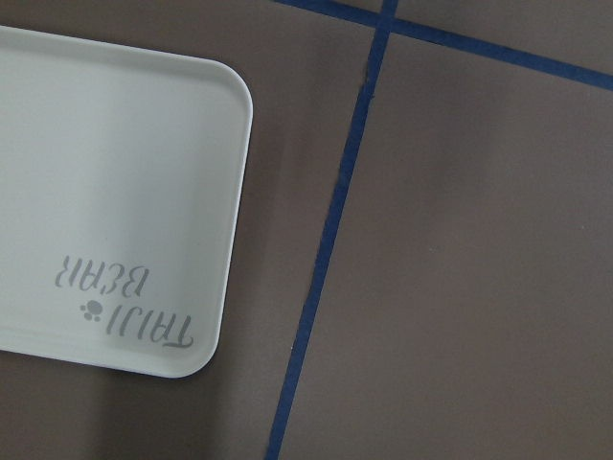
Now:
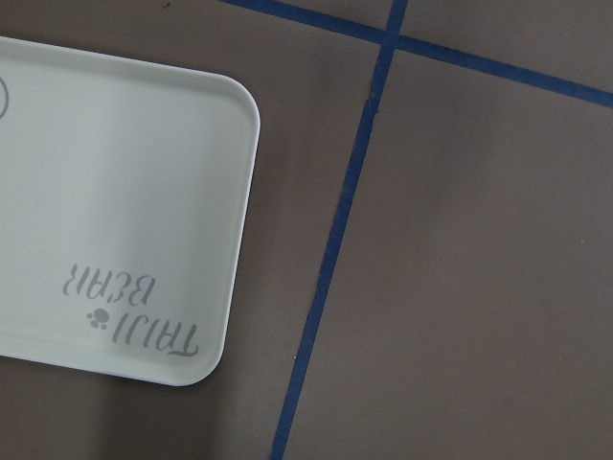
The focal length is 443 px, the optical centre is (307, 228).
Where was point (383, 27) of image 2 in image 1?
[378, 10]
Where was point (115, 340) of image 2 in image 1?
[109, 332]
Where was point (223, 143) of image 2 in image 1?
[216, 131]
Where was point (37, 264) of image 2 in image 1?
[29, 256]
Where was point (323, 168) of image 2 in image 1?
[318, 155]
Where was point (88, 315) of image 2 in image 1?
[81, 307]
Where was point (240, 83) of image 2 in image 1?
[232, 69]
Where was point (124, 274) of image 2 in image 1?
[117, 265]
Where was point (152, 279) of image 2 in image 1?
[146, 270]
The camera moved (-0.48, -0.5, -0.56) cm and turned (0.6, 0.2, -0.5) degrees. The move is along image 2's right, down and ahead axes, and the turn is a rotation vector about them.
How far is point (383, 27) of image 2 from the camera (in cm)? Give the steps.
Match in image 1: (378, 10)
Lens distortion: small
With the camera's turn undone = (378, 10) rotated by (-0.6, -0.2, 0.5) degrees = (378, 16)
Disparity in y = 16 − 27 = -11 px
Pixels from centre = 16 − 228 = -212 px
Depth = (focal length × move down − pixels from centre × move ahead) ÷ disparity = (443 × (-0.5) − (-212) × (-0.56)) ÷ (-11) = (-221.5 − 118.72) ÷ (-11) = -340.22 ÷ (-11) = 30.9 cm
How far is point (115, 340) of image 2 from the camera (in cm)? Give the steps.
Match in image 1: (109, 332)
Lens distortion: small
With the camera's turn undone = (109, 332) rotated by (-0.6, -0.2, 0.5) degrees = (106, 335)
Disparity in x = 106 − 115 = -9 px, too small to triangulate
Depth by eye ≈ 32.9 cm
